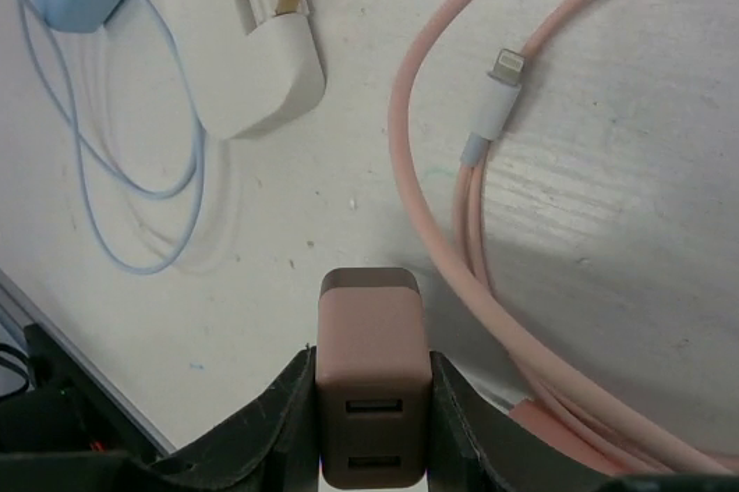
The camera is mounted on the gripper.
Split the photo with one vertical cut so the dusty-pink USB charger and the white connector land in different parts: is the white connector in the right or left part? right
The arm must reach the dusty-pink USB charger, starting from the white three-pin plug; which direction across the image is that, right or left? right
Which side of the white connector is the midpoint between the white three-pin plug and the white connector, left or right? left
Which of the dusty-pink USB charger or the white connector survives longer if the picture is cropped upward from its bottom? the white connector
